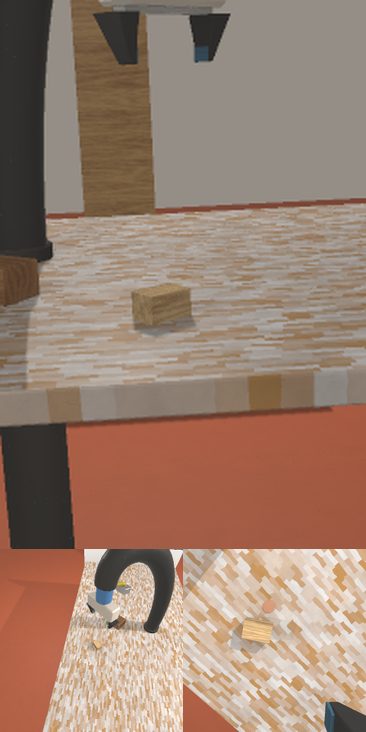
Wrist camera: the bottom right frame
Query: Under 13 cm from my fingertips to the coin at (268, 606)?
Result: No
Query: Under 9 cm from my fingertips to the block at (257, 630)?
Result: No
